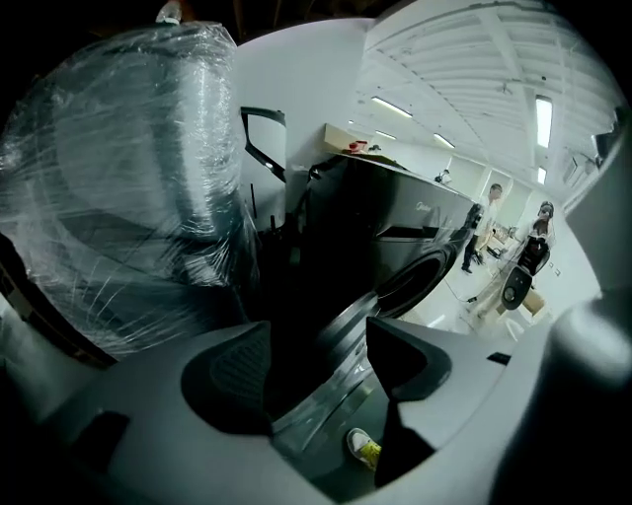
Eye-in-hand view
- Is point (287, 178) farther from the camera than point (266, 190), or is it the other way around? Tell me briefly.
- Between point (287, 178) and point (266, 190), the more distant from the lens is point (287, 178).
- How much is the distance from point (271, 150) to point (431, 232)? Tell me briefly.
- The segment joining point (271, 150) and point (431, 232) has a length of 92.8cm.
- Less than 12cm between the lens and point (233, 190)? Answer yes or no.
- No
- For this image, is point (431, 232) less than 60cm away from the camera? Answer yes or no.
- Yes
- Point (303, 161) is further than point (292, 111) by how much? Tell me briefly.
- Taking point (292, 111) as the reference, point (303, 161) is farther away by 31.4cm.
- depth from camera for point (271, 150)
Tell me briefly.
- From the lens, point (271, 150) is about 79.3cm away.
